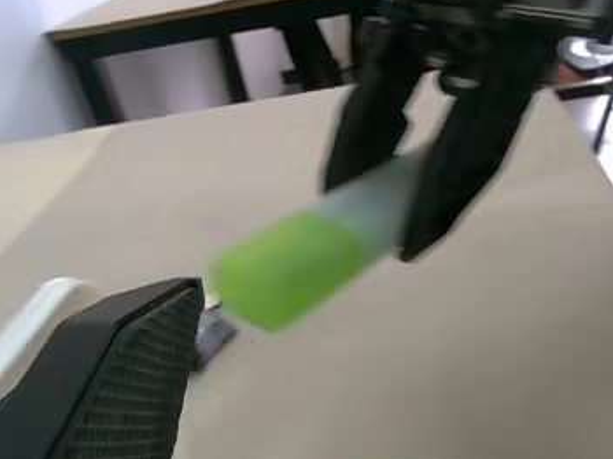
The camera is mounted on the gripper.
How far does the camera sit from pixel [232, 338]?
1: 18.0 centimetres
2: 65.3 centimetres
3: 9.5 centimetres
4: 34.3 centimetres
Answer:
4: 34.3 centimetres
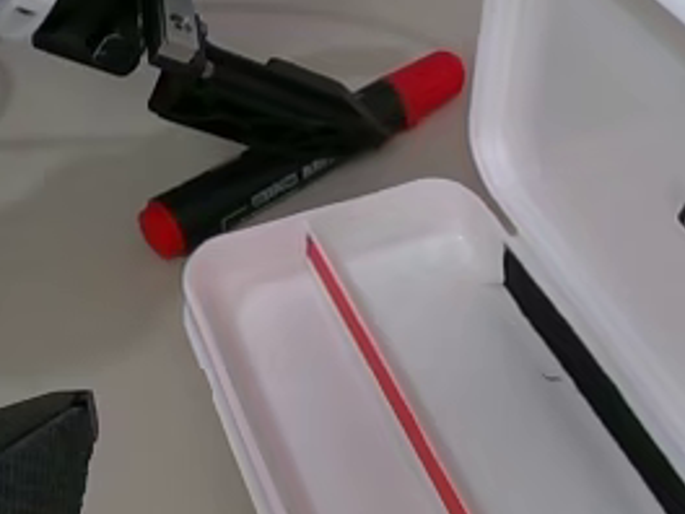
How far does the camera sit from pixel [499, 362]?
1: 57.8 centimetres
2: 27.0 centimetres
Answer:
2: 27.0 centimetres
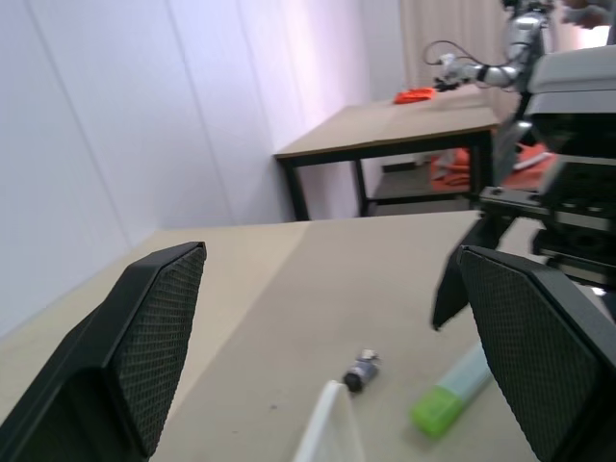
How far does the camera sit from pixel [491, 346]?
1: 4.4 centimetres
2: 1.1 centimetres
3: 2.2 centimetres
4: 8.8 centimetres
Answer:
4: 8.8 centimetres
